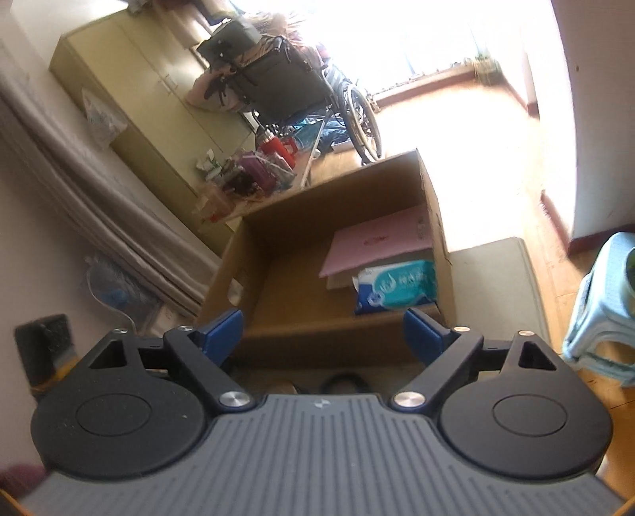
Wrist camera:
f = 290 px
Input: Give the depth of the spot at <499, 125> relative to the camera.
[A] 69 centimetres
[B] 32 centimetres
[C] 148 centimetres
Output: [C]
Input: So how far away from us is the spot at <124, 114> in this picture?
[A] 110 centimetres
[B] 57 centimetres
[C] 29 centimetres
Output: [A]
Input: In this picture, how far from the camera is the spot at <165, 317>?
[A] 131 centimetres
[B] 61 centimetres
[C] 281 centimetres
[D] 601 centimetres
Output: [A]
Input: From the camera's point of view, which is nearer: the spot at <396, 181> or the spot at <559, 195>?
[A] the spot at <559, 195>
[B] the spot at <396, 181>
Output: [B]
Input: What is the distance between the camera and the spot at <441, 76>?
[A] 209 centimetres
[B] 125 centimetres
Output: [A]
Input: From the camera's point of view, is the spot at <229, 122> more than 80 centimetres away?
[A] Yes
[B] No
Output: [A]
